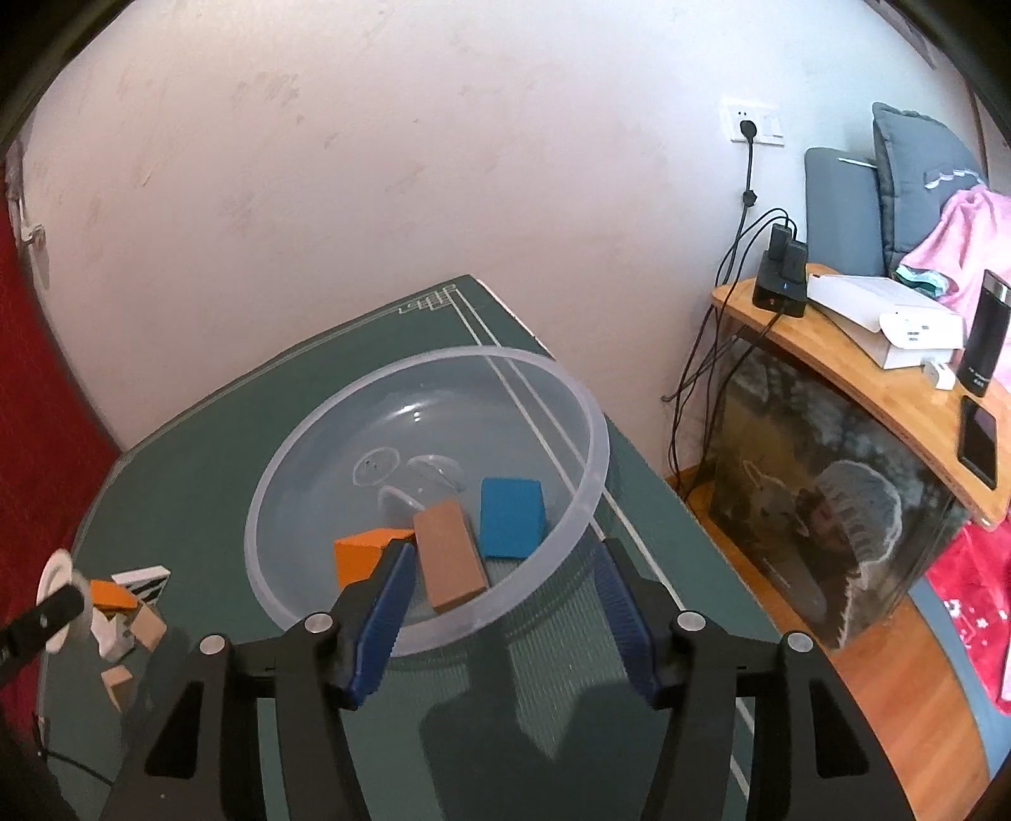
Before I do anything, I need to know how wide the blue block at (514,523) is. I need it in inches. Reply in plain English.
The physical width of the blue block at (514,523) comes out to 1.2 in.
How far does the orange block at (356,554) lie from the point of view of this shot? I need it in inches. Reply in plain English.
The orange block at (356,554) appears at a camera distance of 6.7 in.
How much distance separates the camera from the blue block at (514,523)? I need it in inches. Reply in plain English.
From the lens, the blue block at (514,523) is about 7.1 in away.
